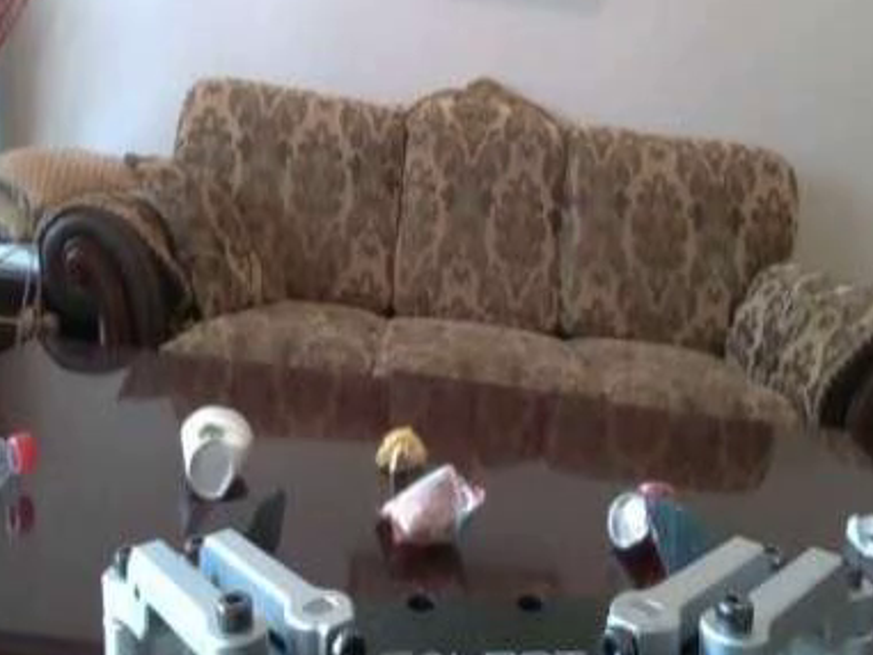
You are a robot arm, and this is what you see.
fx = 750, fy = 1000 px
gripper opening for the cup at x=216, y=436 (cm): 7
